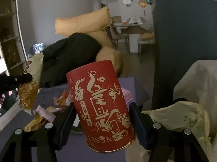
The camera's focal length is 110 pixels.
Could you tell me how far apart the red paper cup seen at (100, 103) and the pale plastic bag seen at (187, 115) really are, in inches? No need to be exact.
12 inches
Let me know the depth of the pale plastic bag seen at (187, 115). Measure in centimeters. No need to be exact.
24 centimeters
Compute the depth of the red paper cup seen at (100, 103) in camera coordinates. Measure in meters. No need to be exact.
0.09 meters
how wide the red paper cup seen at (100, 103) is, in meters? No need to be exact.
0.05 meters
